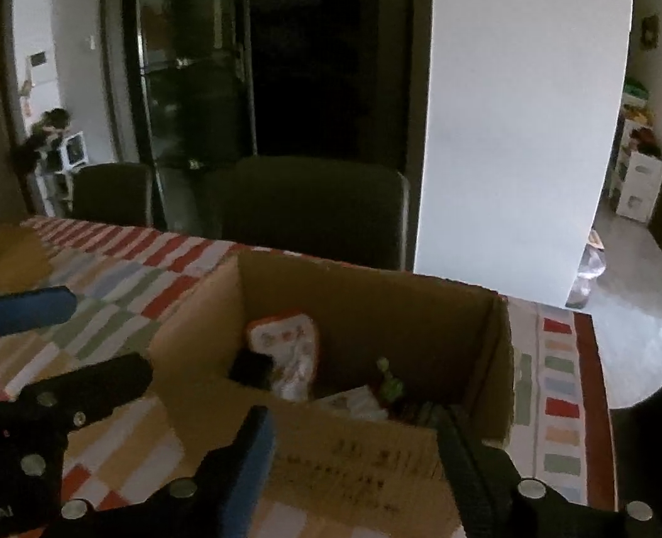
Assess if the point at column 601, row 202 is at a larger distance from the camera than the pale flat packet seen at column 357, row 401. Yes.
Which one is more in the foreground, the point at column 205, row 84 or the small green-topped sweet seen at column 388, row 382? The small green-topped sweet seen at column 388, row 382.
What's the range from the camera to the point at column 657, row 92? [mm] Around 2250 millimetres.
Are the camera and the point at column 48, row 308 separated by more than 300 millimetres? No.
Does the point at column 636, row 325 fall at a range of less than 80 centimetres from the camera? No.
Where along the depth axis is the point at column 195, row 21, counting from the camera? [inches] Around 54.6 inches.
